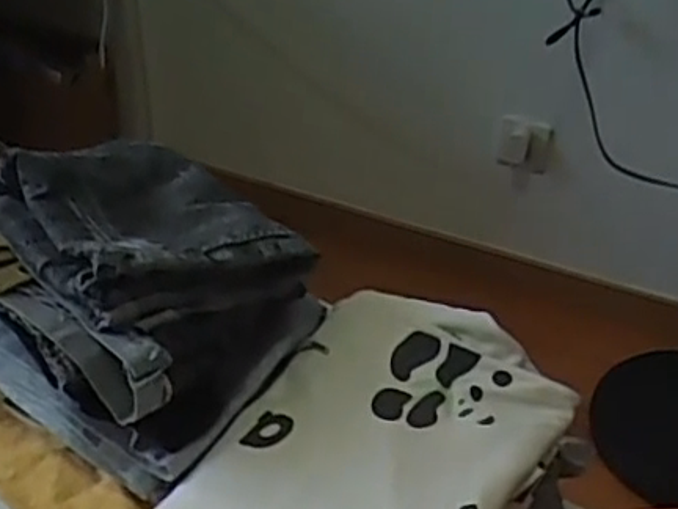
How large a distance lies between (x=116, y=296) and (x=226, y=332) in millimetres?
84

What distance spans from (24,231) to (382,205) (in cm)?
98.3

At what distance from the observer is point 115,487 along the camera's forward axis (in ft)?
2.241

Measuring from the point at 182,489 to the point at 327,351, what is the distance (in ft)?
0.502

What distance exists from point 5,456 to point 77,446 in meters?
0.077

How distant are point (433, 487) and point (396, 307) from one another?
6.28 inches

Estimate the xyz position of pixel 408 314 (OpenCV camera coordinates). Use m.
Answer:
(0.054, 0.047, 0.706)

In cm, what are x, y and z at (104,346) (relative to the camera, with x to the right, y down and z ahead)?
(-16.0, 6.3, 62.1)

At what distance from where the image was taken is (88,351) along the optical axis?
62.1cm

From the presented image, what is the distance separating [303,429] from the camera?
653 mm

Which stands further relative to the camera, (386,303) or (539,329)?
(539,329)

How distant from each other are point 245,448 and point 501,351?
20.4 centimetres

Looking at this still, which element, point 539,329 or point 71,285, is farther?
point 539,329

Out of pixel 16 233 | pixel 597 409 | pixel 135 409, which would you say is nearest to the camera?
pixel 135 409

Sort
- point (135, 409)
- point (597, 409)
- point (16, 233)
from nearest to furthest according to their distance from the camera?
1. point (135, 409)
2. point (16, 233)
3. point (597, 409)

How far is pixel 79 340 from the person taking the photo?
62.8 centimetres

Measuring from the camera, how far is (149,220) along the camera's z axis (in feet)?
2.331

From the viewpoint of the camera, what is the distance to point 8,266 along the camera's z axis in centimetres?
67.0

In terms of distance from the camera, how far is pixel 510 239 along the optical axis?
1480 millimetres

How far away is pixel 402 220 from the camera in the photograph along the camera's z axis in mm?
1630

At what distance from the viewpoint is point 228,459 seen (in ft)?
2.105

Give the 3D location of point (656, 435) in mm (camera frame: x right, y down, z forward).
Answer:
(489, 279, 1389)

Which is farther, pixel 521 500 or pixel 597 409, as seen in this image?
pixel 597 409
